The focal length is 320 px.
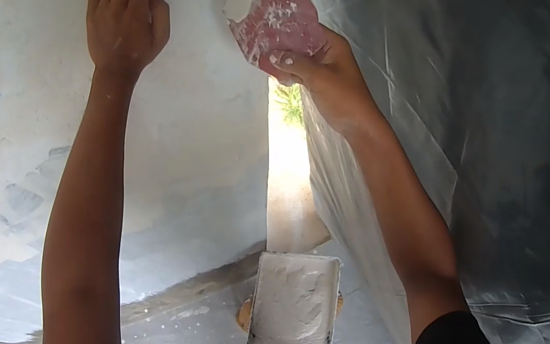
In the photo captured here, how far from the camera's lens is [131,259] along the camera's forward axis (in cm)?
77.2

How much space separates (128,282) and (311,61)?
2.992ft

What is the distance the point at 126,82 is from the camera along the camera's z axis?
12.20 inches

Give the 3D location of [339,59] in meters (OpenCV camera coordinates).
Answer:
(0.061, -0.102, 0.277)

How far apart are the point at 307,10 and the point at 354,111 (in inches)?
4.08

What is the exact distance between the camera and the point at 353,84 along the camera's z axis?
0.915ft

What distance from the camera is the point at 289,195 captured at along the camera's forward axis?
179.3 cm

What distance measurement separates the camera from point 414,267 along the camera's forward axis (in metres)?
0.344

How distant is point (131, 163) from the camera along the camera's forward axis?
0.484 m

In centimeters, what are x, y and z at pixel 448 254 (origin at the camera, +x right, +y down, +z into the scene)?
(20.5, 10.0, 32.9)

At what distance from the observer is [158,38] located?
0.299m

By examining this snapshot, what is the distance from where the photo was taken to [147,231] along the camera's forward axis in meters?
0.693

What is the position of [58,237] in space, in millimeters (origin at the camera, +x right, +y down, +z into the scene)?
(-197, 65, 241)

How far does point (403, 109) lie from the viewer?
0.364m

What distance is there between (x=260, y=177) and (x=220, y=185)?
0.101 metres
